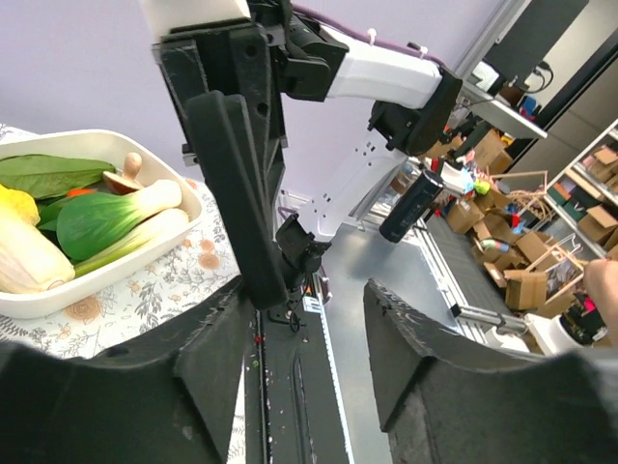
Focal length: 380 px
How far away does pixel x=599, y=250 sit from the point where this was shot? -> Approximately 331.0 cm.
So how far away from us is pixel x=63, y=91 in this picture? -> Approximately 73.5 cm.
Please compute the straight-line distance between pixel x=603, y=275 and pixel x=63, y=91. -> The distance is about 130.6 cm.
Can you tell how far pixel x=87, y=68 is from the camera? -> 71.5 cm.
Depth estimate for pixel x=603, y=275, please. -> 94.4 cm from the camera.
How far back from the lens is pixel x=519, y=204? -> It's about 397.7 cm away.
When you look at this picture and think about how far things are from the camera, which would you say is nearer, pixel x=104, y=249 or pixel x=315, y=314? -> That's pixel x=104, y=249.
